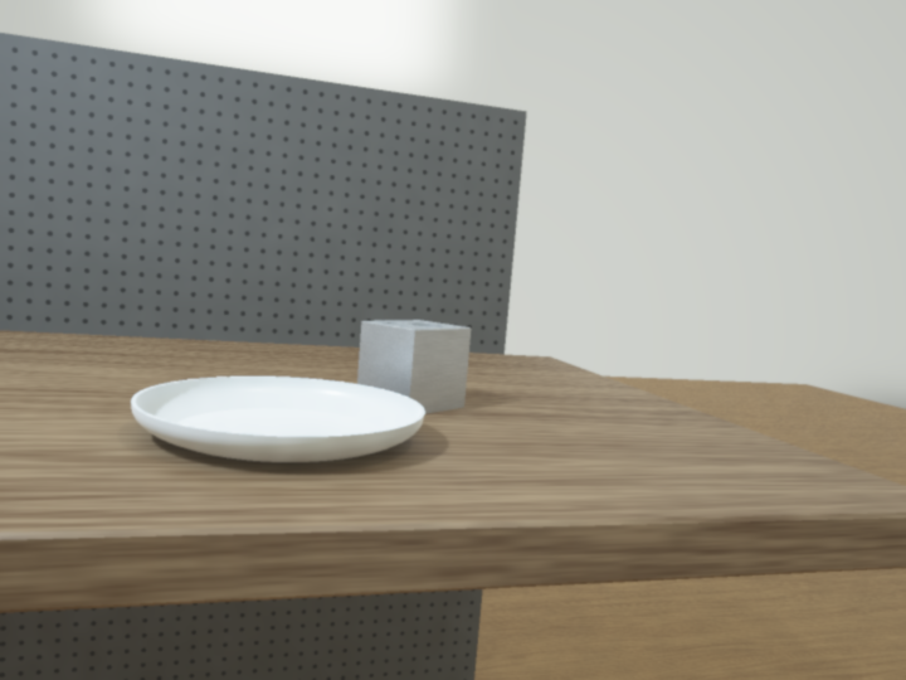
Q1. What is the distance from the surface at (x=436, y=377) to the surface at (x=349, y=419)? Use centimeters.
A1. 8.0 centimeters.

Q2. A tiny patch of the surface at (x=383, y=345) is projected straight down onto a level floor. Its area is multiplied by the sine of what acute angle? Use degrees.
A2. 0°.

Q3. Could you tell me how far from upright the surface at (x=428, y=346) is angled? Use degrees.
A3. 0°.

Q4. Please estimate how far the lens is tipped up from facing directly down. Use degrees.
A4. 84°.

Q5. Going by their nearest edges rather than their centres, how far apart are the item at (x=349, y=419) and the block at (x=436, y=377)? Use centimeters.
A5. 2.3 centimeters.

